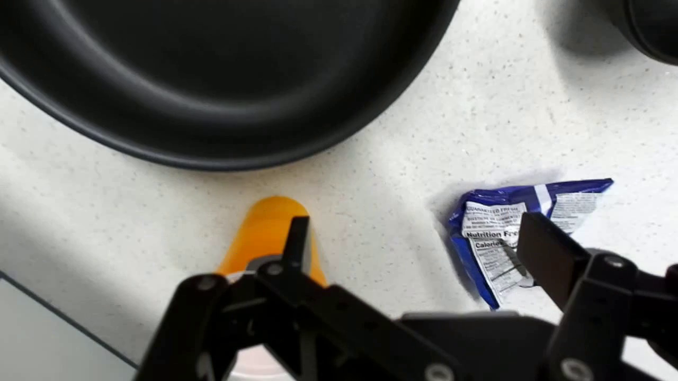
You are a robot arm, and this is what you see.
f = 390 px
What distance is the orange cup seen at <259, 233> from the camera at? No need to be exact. 27 centimetres
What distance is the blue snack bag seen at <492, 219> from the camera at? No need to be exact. 30 centimetres
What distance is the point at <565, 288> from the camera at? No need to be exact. 13 centimetres
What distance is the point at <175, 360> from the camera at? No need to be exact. 8 centimetres
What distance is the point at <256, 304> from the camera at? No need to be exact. 11 centimetres
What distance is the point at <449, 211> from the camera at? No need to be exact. 35 centimetres
